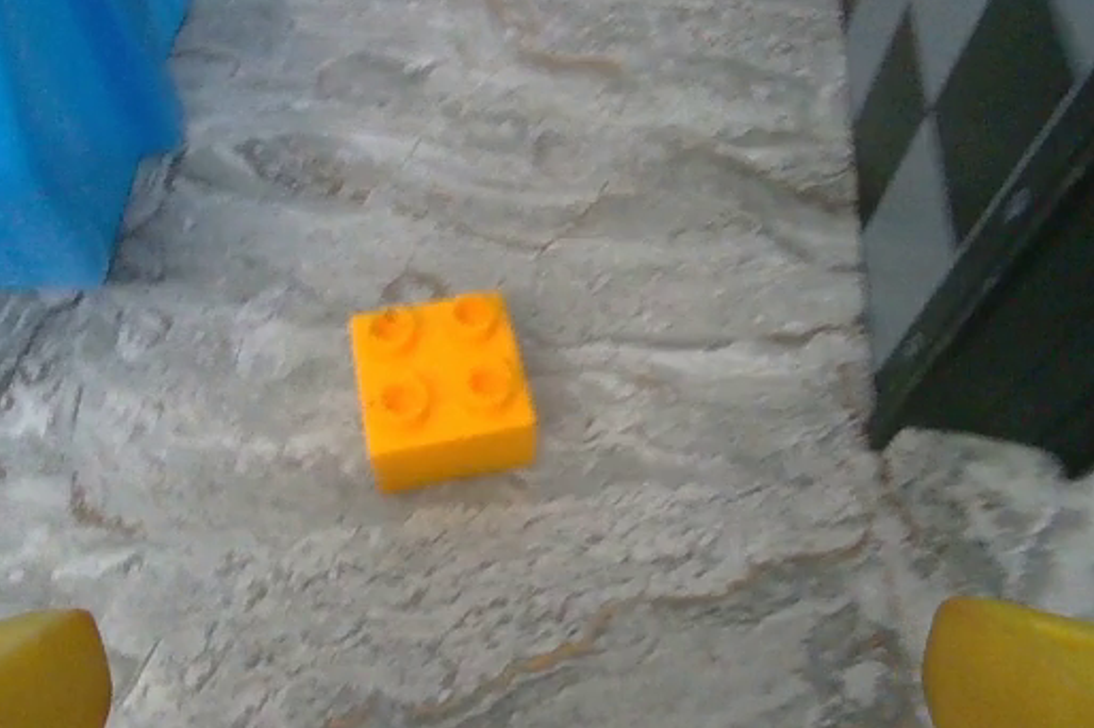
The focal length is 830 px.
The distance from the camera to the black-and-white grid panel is 4.9 inches.
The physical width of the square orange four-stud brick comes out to 1.2 inches.
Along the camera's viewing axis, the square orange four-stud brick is 6.3 inches out.
